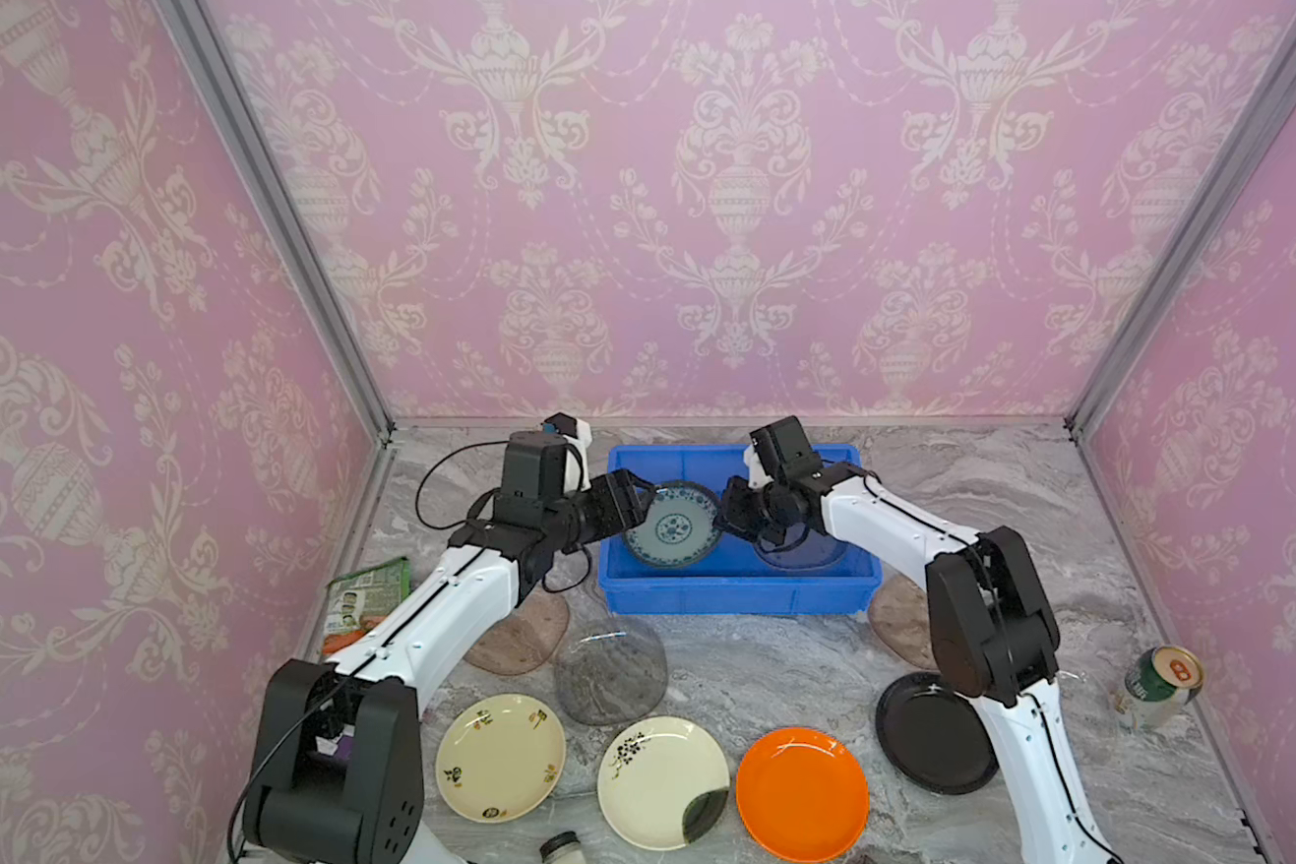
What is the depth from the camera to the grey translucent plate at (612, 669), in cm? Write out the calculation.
Real span ≈ 14.8 cm
Edge pixels: (555, 669), (669, 669)
Apparent span = 669 − 555 = 114 px
Focal length ≈ 730 px
Distance = focal length × real span ÷ apparent span = 730 × 14.8 ÷ 114 = 94.8 cm
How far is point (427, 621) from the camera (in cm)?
53.5
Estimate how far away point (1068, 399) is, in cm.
124.3
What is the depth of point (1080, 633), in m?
0.985
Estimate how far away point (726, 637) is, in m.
0.985
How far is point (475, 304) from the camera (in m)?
1.094
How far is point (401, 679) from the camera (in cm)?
48.0
